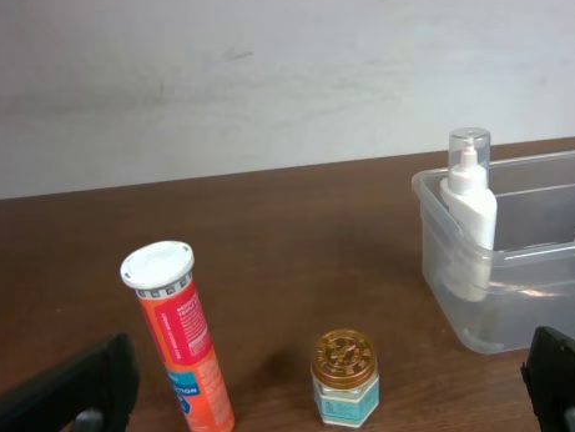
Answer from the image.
Scanning the photo bottom row first and moving up, which gets encountered later, the white cap located at (157, 264) or the small gold-lidded jar located at (343, 361)?
=> the white cap
Suppose the small gold-lidded jar located at (343, 361) is rotated so it points at the white cap located at (157, 264). Does it then point left or right in the camera's view?
=> left
